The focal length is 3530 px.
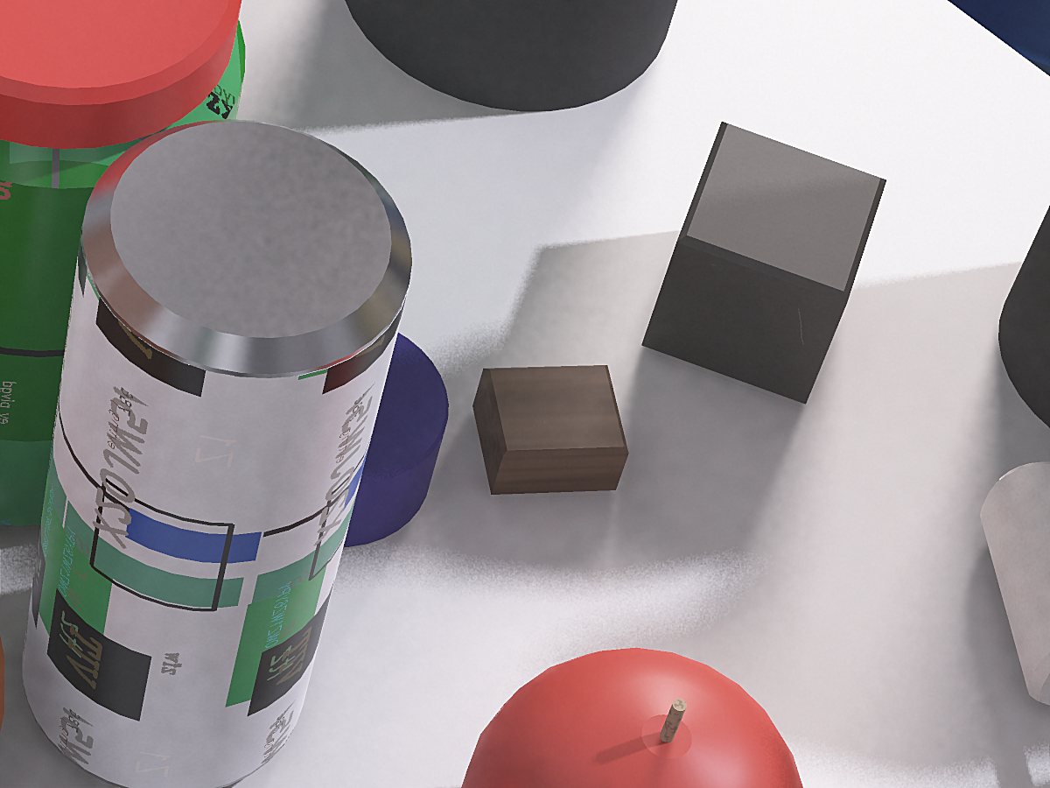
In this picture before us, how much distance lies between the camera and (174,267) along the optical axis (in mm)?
554

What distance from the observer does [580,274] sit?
748 mm

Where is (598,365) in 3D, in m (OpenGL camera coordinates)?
(0.015, 0.006, -0.715)

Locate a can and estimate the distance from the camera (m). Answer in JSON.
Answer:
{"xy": [207, 447], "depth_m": 0.564}

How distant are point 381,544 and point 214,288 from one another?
0.495ft

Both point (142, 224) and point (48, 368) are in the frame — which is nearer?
point (142, 224)

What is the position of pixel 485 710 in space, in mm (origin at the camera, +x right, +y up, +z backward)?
(-8, -60, -676)

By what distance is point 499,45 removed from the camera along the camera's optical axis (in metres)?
0.758

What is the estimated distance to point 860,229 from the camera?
2.364 ft

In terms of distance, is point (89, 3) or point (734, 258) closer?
point (89, 3)

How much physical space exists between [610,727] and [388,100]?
20.4 cm

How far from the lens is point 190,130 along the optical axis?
1.877ft

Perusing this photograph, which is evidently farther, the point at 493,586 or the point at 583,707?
the point at 493,586

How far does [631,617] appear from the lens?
0.695 m

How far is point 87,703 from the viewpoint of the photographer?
24.80 inches

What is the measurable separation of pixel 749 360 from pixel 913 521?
0.047 metres

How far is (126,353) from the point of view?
1.822 ft

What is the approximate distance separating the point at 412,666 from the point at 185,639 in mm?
82
